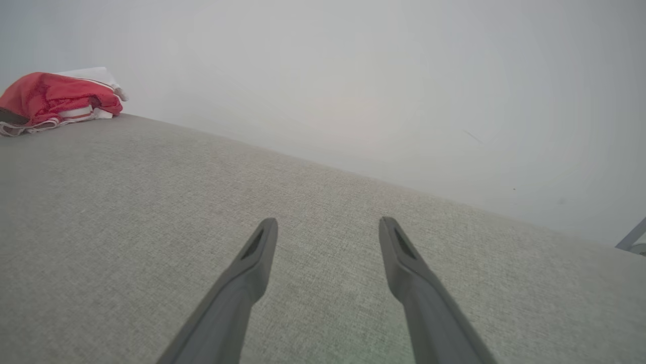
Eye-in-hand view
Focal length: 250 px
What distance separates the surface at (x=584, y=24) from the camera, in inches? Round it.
10in

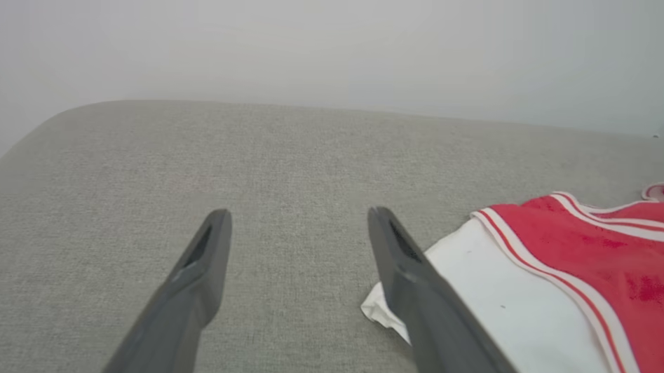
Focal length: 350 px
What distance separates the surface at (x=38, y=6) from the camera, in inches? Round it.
17in

